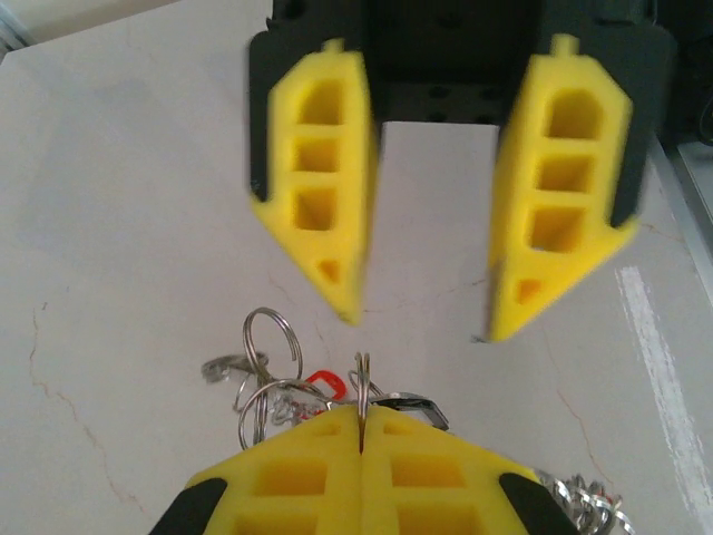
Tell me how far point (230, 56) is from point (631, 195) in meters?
0.465

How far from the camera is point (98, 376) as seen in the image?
1.060 ft

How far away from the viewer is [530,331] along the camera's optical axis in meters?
0.256

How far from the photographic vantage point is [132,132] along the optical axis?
44.6 cm

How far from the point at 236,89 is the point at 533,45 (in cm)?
39.4

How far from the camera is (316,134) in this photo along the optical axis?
99 millimetres

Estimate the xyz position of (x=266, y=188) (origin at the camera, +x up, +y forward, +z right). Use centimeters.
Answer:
(1.8, 10.2, -2.1)

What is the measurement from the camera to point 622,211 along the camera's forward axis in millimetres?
91

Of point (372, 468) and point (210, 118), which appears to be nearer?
point (372, 468)

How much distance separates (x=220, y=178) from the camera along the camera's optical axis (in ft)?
1.251

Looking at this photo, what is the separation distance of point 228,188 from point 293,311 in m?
0.136

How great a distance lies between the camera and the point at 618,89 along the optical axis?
0.088 meters

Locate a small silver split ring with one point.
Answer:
(360, 378)

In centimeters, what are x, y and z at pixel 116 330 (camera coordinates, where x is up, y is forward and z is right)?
(-4.9, 33.8, -18.7)

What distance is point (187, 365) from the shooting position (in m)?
0.307

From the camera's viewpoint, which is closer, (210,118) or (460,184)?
(460,184)

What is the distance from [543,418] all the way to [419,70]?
19.4 cm

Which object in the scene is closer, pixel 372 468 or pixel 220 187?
pixel 372 468
